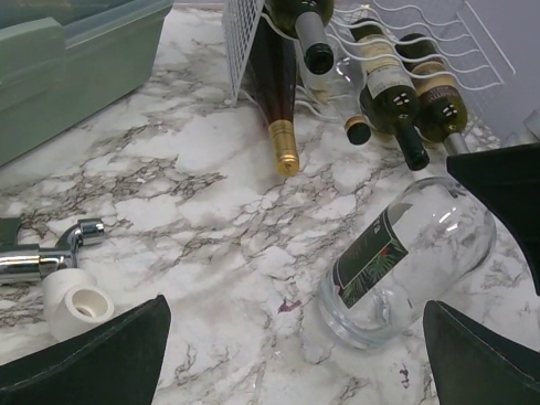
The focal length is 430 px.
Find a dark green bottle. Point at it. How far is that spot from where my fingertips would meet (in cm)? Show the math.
Where the fingertips would meet: at (295, 310), depth: about 14.9 cm
Dark green bottle: at (389, 96), depth: about 60.2 cm
Ahead = object depth - fingertip depth = 60.2 - 14.9 = 45.3 cm
Right of the fingertips: about 11.0 cm
Down from the fingertips: about -24.1 cm
Total distance = sqrt(ahead^2 + right^2 + down^2) = sqrt(45.3^2 + 11.0^2 + (-24.1)^2) = 52.5 cm
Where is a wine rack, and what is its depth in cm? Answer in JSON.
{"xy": [427, 10], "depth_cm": 86.3}
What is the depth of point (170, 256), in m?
0.406
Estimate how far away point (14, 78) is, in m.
0.317
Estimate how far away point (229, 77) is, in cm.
58.4
